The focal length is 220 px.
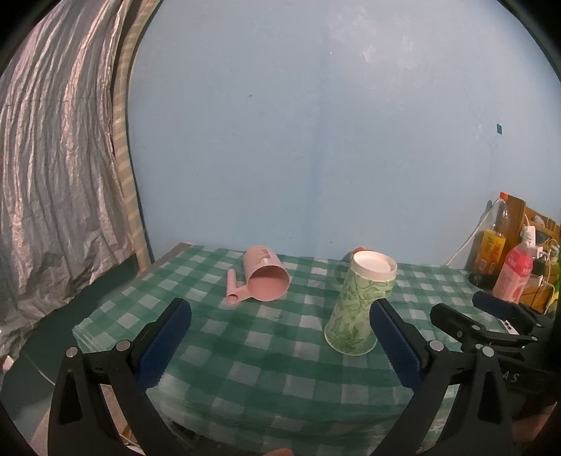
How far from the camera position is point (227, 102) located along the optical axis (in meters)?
0.43

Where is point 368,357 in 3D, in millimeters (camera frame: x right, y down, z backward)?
(125, 170, -250)

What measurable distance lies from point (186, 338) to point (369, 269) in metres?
0.26

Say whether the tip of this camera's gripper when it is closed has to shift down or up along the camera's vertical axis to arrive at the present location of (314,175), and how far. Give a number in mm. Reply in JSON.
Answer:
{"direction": "up", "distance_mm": 175}

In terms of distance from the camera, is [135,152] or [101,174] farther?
[135,152]

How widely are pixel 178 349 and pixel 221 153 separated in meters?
0.43

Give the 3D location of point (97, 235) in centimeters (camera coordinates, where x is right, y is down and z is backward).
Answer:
(-48.0, -0.4, -41.8)

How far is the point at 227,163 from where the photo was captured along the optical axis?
48.6 cm

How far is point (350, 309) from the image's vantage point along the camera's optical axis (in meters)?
0.25

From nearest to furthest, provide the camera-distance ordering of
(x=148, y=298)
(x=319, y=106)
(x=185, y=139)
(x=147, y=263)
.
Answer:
1. (x=148, y=298)
2. (x=319, y=106)
3. (x=185, y=139)
4. (x=147, y=263)

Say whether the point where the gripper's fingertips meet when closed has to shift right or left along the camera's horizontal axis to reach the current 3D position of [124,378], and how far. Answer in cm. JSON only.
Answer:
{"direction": "left", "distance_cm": 4.9}

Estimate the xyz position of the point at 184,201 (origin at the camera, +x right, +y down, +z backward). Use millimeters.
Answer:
(-257, -95, -533)

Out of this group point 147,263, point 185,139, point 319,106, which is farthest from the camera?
point 147,263

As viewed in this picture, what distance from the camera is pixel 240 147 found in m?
0.47

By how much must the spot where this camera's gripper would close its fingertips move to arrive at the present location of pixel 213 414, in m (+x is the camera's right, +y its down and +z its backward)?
(-0.071, 0.155, -0.033)

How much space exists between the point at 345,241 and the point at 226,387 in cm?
42.4

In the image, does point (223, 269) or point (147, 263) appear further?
point (147, 263)

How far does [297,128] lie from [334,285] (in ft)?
1.15

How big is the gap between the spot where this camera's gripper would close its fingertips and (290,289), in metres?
0.28

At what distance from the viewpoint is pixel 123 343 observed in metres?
0.06

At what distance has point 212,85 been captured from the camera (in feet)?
1.36

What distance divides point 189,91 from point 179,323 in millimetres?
566

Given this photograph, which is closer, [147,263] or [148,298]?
[148,298]

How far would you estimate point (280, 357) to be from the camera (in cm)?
25.4

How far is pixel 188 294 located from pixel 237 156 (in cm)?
32.6

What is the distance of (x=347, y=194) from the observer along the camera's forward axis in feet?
1.57

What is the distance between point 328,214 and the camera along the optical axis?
19.77 inches
